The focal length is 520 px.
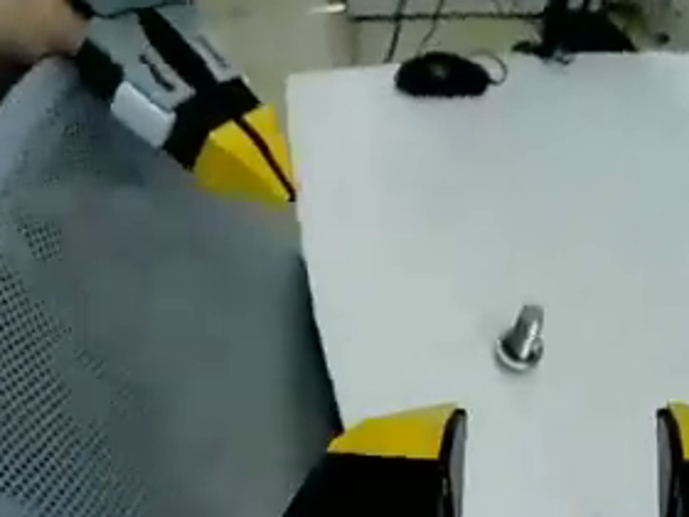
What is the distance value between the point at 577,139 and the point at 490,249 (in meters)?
0.200

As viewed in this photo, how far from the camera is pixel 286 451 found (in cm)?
36.7

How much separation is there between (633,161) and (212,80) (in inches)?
18.58

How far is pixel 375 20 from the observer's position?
7.174 ft

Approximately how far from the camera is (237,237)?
0.458 m

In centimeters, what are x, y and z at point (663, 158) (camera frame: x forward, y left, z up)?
(51.4, -36.7, 11.3)

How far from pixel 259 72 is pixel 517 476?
75.31 inches

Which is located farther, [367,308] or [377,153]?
[377,153]

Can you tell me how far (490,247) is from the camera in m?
0.460

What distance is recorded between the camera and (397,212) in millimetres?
492

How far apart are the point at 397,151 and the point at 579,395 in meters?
0.308

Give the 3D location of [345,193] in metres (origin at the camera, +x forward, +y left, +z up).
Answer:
(0.511, -0.001, 0.063)

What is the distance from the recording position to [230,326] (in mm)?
408

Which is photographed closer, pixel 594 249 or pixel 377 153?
pixel 594 249

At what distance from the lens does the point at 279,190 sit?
0.813ft

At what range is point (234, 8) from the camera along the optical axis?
2309 mm

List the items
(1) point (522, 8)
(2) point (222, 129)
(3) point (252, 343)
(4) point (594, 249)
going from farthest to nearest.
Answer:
1. (1) point (522, 8)
2. (4) point (594, 249)
3. (3) point (252, 343)
4. (2) point (222, 129)

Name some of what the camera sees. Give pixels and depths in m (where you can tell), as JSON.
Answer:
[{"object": "stud", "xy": [520, 336], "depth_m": 0.363}, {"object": "mesh chair", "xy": [87, 404]}]
